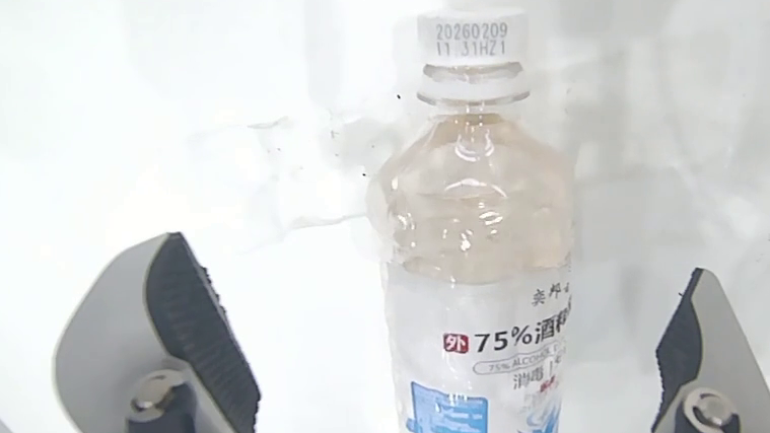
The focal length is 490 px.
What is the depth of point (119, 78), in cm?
17.4
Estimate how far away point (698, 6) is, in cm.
14.9
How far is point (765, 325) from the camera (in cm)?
21.2
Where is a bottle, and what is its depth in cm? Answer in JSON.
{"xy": [469, 210], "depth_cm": 13.2}
